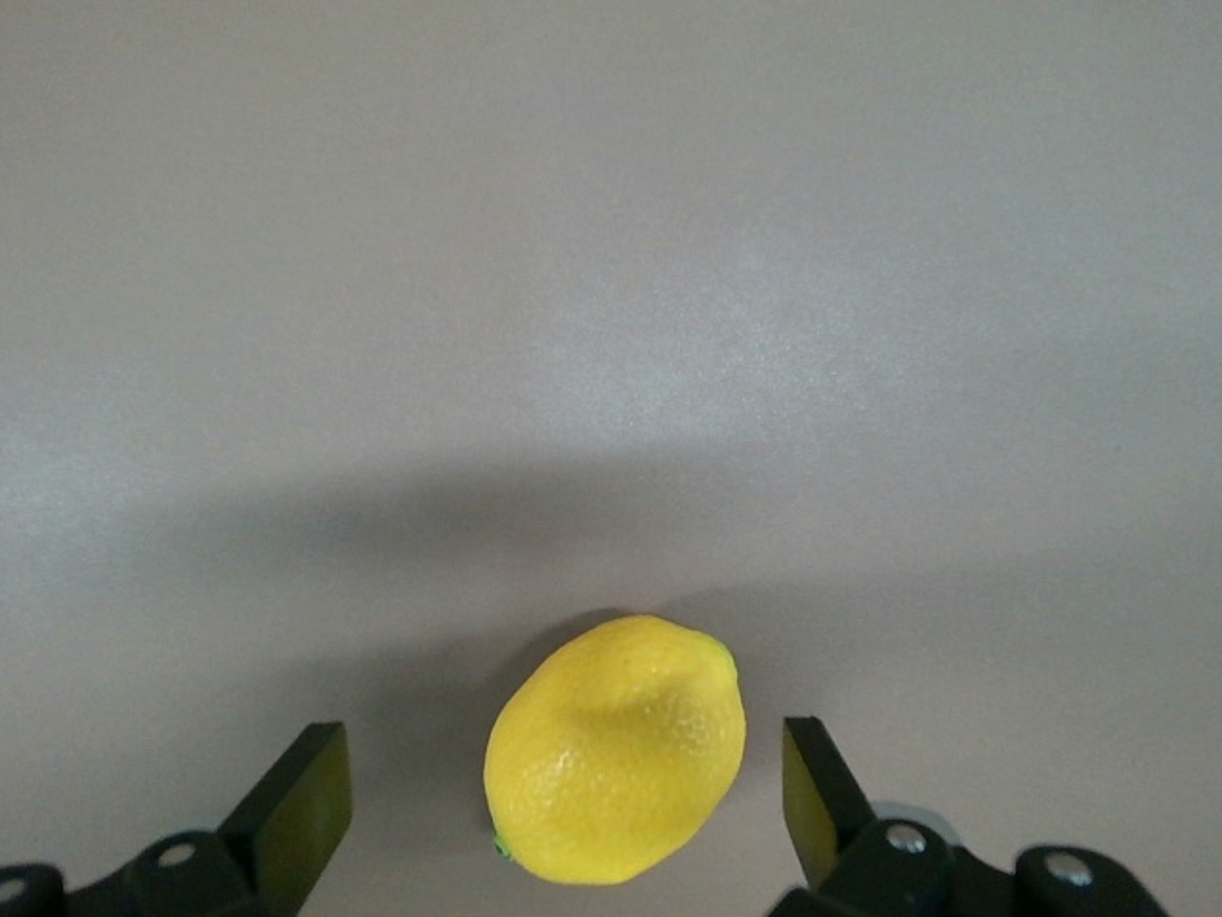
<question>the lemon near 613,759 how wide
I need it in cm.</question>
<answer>8.5</answer>
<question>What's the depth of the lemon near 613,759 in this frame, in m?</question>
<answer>0.198</answer>
